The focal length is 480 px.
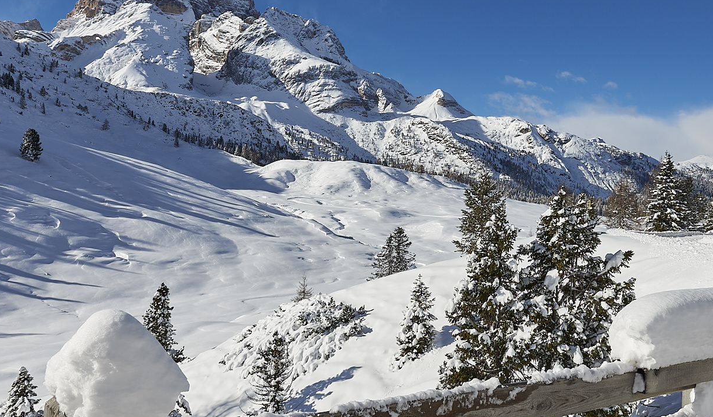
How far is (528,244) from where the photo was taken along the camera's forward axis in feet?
40.6

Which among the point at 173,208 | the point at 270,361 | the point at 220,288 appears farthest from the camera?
the point at 173,208

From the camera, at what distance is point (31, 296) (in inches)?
1961

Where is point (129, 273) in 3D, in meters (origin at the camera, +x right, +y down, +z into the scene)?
(-24.91, 7.06, 55.67)

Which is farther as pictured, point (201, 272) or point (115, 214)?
point (115, 214)

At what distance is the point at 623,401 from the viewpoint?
259cm

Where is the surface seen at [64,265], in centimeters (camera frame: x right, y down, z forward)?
(-3236, 619, 5673)

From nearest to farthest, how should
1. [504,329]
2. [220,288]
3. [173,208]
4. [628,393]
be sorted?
1. [628,393]
2. [504,329]
3. [220,288]
4. [173,208]

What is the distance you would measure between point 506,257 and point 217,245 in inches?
2273

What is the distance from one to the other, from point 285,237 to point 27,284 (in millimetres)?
31158

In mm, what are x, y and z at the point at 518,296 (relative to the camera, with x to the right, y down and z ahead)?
(4106, 2208, 11904)

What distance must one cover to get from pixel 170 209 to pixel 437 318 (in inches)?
2598

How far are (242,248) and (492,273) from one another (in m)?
56.3

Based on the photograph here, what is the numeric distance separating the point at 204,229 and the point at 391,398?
236 feet

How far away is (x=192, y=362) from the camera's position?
3037 cm

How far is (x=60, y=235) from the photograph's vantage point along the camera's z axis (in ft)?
208

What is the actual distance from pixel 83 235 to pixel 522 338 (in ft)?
217

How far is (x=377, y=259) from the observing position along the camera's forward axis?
186 feet

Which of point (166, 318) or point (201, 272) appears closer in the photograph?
point (166, 318)

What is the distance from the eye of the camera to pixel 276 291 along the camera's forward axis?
52818 mm

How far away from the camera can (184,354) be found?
35236 mm

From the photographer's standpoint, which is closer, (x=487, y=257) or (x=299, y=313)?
(x=487, y=257)

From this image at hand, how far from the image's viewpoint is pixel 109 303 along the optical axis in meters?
48.4
